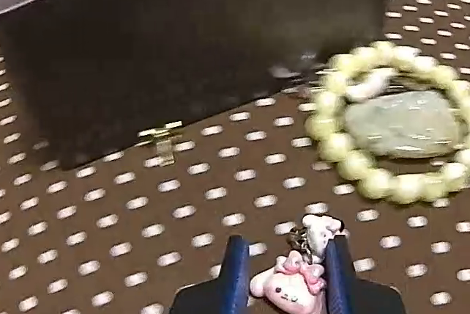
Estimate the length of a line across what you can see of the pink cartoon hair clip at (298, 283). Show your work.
Real span: about 1.5 cm
Endpoints: (282, 311), (310, 263)
Span in the image = sqrt((310 - 282)^2 + (311 - 263)^2) = 56 px
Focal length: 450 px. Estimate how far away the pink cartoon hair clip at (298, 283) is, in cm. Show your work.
Distance from the camera = focal length * real span / span in the image = 450 * 1.5 / 56 = 12.1 cm
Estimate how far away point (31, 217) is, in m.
0.13
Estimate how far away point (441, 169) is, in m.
0.15
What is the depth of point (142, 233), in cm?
13.3
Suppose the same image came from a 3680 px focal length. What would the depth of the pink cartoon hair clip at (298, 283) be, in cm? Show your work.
Distance from the camera = focal length * real span / span in the image = 3680 * 1.5 / 56 = 98.6 cm
